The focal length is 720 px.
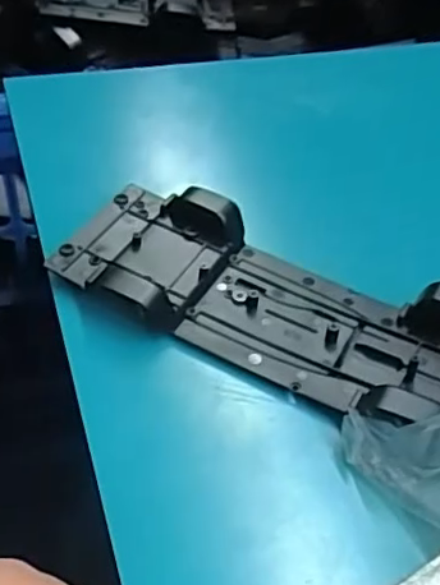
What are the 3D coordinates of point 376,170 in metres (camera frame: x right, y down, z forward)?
(0.107, -0.082, 0.498)

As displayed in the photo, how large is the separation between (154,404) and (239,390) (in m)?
0.036

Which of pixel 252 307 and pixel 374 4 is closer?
pixel 252 307

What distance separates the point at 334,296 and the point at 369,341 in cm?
2.8

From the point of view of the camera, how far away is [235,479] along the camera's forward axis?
0.267 meters

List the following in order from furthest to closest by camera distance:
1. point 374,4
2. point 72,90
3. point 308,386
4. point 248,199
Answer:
point 374,4 > point 248,199 > point 72,90 > point 308,386

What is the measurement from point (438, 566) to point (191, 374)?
0.401 feet

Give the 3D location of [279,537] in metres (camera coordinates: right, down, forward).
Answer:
(0.022, 0.089, 0.255)

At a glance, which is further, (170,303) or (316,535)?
(170,303)

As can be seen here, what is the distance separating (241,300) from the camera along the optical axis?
32.7 cm

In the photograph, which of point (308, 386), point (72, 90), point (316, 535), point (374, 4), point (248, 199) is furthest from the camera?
point (374, 4)

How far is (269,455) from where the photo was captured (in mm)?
277

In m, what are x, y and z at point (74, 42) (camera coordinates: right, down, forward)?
(-0.109, -0.186, 0.566)

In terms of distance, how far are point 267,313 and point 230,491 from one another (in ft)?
0.291

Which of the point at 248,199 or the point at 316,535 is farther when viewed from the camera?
the point at 248,199

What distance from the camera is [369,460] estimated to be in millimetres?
272

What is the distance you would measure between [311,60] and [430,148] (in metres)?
0.097

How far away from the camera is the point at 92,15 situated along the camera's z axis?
0.568m

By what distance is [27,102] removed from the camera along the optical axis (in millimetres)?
436

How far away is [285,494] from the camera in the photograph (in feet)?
0.874

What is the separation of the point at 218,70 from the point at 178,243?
0.553ft

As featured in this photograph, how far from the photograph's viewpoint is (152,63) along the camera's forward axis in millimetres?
462

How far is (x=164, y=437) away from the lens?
27.9 cm
